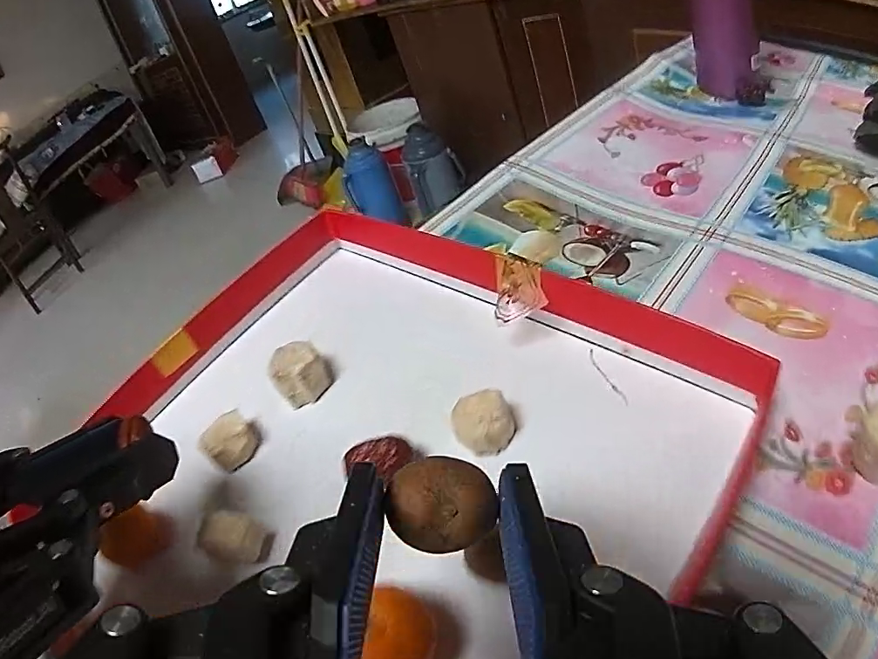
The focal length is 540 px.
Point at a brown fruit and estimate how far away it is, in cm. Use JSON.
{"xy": [444, 503], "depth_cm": 11.7}
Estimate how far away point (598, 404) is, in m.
0.205
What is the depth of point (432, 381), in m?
0.233
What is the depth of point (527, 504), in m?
0.103
